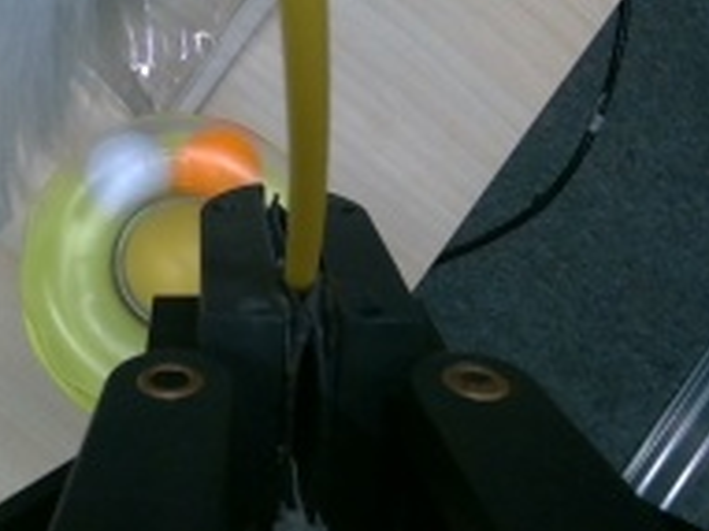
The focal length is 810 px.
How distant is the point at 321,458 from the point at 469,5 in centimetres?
32.1

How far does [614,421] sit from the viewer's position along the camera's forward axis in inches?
44.73

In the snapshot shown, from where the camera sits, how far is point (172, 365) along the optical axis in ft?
0.25

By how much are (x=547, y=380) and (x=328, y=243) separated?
1051 mm

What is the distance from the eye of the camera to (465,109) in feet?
1.22

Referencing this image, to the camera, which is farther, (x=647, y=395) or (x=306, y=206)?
(x=647, y=395)

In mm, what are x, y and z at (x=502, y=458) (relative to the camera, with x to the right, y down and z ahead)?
(11, 15, 66)

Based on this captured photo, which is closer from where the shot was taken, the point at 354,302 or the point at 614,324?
the point at 354,302

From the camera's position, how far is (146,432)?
65 millimetres

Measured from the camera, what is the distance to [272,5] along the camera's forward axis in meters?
0.34

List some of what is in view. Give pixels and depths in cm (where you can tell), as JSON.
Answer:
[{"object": "grey feather", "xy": [27, 38]}, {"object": "yellow-green disc", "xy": [139, 261], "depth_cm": 16.6}]

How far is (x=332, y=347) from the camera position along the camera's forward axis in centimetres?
8.4

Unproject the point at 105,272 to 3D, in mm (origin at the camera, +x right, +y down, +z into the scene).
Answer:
(-52, 2, 165)

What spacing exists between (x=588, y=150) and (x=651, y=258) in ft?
0.54

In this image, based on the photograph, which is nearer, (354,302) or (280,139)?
(354,302)

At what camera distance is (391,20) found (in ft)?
1.18

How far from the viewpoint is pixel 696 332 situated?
1.16 m
